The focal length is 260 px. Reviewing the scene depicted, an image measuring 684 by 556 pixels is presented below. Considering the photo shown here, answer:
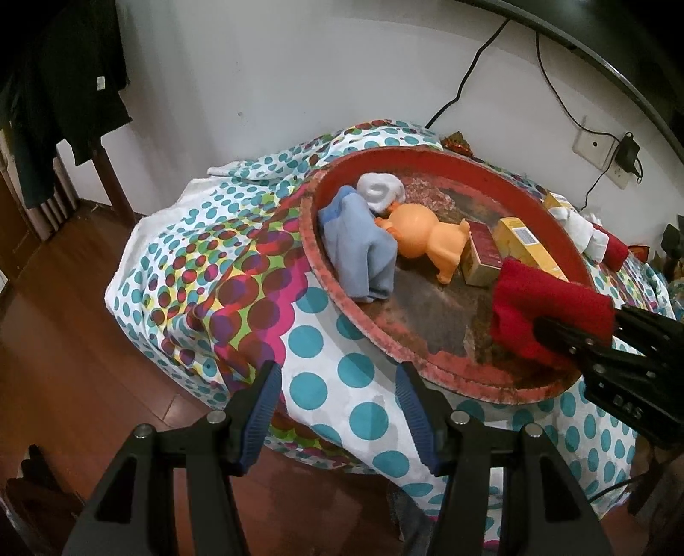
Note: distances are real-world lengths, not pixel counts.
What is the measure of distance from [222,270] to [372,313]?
9.15 inches

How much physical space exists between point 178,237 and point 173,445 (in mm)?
415

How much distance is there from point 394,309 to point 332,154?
0.897 ft

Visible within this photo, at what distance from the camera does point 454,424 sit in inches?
2.78

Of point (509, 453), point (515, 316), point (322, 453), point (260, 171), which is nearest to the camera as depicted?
point (509, 453)

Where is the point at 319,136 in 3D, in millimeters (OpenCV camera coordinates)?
(-40, -357, 513)

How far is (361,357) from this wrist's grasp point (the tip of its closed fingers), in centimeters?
4.8

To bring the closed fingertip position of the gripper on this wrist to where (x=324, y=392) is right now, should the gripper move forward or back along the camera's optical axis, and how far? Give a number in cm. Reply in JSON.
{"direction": "forward", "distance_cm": 2.9}

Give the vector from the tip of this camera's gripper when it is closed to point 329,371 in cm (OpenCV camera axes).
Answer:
(-0.5, 1.5, 3.7)

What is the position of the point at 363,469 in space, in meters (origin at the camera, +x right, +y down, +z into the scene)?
(0.039, 0.272, 0.342)

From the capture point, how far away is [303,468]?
0.65 meters

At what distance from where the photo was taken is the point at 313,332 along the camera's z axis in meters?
0.18

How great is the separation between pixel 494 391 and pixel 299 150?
57.5 cm

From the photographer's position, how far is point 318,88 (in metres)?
0.42

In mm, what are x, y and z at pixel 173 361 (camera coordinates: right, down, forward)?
(-254, 103, 338)

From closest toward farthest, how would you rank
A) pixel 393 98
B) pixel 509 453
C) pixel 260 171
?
1. pixel 509 453
2. pixel 393 98
3. pixel 260 171

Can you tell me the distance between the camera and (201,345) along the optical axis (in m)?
0.26

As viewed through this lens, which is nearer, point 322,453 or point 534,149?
point 322,453

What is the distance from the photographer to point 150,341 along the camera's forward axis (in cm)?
32.6

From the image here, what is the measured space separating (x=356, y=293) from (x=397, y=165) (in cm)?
22.9

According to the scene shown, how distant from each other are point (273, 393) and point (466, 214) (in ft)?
0.98

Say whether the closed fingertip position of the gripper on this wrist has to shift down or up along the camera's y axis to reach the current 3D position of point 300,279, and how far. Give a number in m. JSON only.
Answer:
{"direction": "up", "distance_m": 0.047}

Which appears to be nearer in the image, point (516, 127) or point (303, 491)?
point (516, 127)

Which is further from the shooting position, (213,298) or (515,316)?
(213,298)

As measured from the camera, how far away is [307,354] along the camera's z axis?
0.17 m

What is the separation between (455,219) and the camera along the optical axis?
27.7 cm

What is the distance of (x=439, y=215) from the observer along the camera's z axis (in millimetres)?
278
